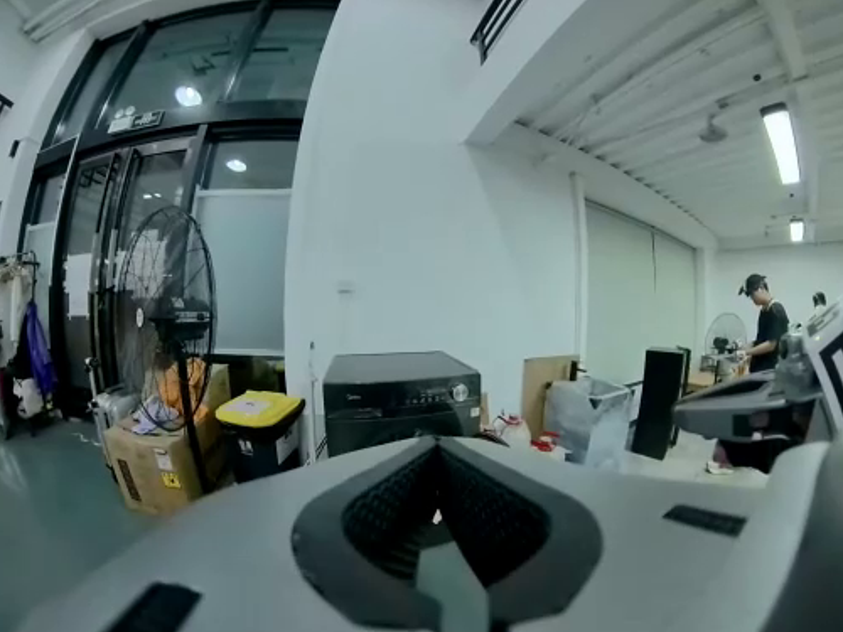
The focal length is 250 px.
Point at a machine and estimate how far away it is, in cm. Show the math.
Pixel: (397, 391)
Endpoints: (322, 405), (481, 400)
Size in the image = √((481 − 322)² + (405 − 400)²) = 159 px
Physical size ≈ 58.6 cm
Depth = focal length × physical size ÷ size in the image = 250 × 58.6 ÷ 159 = 92.1 cm
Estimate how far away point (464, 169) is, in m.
1.741
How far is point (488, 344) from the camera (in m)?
1.836
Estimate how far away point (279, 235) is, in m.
1.696
